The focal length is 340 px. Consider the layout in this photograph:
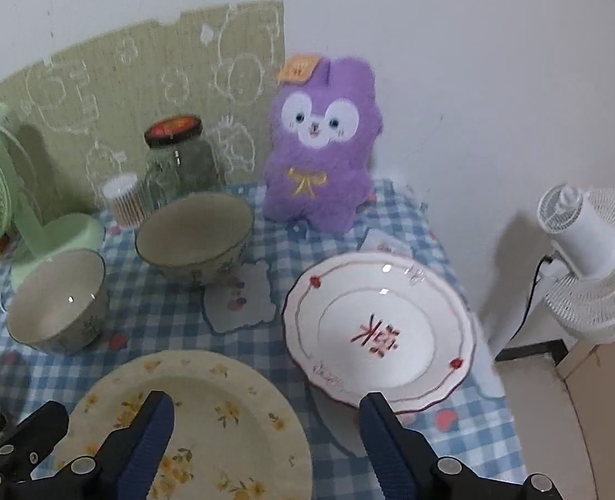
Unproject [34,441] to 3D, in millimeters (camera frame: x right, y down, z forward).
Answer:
(-107, 71, 84)

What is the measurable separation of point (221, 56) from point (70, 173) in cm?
29.6

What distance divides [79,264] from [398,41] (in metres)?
0.48

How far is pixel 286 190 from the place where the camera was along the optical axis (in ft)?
1.32

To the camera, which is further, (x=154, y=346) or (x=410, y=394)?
(x=154, y=346)

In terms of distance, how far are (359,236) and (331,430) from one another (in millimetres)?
239

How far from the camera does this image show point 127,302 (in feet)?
1.13

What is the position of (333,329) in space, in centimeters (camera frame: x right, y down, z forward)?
(2.5, 7.4, 31.1)

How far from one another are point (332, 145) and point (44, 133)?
1.380 feet

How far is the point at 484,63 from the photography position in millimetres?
405

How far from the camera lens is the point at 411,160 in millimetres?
515

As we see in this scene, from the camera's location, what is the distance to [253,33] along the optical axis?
36.6cm

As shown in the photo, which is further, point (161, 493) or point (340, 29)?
point (340, 29)

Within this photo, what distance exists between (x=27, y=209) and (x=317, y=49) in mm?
439

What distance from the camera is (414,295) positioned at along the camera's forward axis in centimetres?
33.5

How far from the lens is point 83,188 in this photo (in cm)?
46.0

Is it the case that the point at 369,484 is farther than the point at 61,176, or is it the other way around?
the point at 61,176

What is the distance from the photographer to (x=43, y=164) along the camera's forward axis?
411mm

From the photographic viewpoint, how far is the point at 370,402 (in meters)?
0.10

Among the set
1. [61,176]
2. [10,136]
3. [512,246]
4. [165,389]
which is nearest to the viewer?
[165,389]

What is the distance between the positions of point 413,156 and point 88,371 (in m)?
0.53

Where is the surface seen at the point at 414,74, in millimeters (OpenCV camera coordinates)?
(155, -252, 420)

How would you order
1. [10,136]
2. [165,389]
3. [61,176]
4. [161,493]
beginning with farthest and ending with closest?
[61,176] → [10,136] → [165,389] → [161,493]
